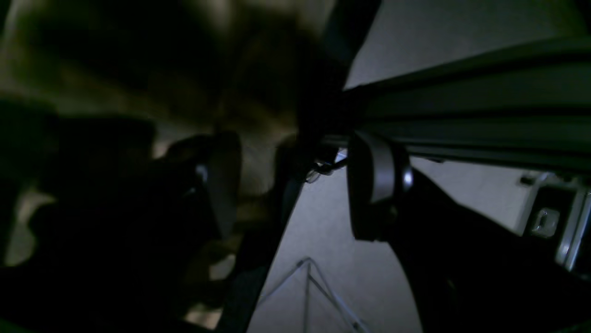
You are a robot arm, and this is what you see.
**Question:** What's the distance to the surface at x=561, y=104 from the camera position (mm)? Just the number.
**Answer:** 120

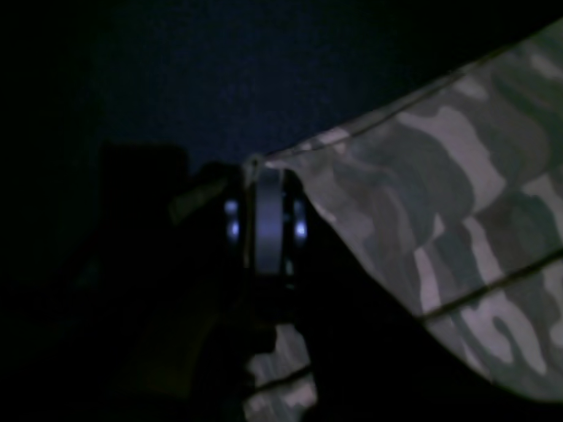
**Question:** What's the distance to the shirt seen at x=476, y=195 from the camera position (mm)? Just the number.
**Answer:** 155

